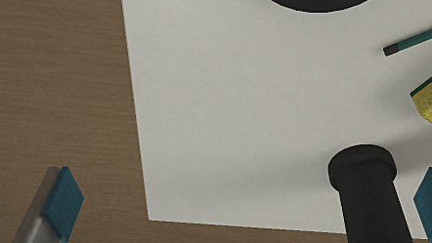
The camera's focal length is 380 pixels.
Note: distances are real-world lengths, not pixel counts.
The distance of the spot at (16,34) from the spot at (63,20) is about 0.190 metres.
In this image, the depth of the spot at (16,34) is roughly 1.377 metres.
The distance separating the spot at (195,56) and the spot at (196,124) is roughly 0.103 metres.
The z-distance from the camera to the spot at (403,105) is 0.438 metres.
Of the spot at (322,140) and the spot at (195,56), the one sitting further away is the spot at (322,140).
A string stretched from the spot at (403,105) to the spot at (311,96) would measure 0.113 metres.
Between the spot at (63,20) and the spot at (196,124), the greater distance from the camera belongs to the spot at (63,20).
